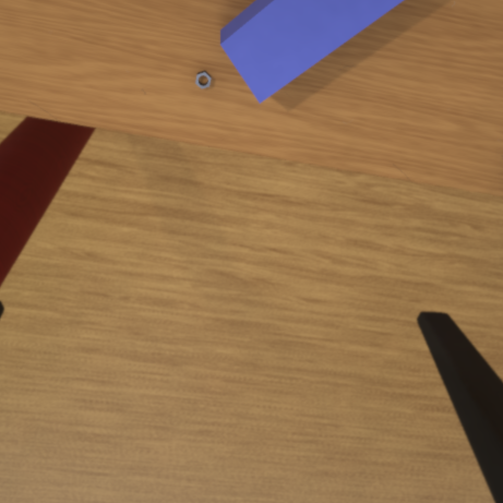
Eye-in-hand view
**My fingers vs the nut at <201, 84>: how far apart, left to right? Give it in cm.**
left by 1.1

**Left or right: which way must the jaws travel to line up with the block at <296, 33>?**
right

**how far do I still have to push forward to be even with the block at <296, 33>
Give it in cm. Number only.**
17.8

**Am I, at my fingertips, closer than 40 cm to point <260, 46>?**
Yes

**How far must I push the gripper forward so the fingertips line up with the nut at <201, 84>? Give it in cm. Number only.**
21.2

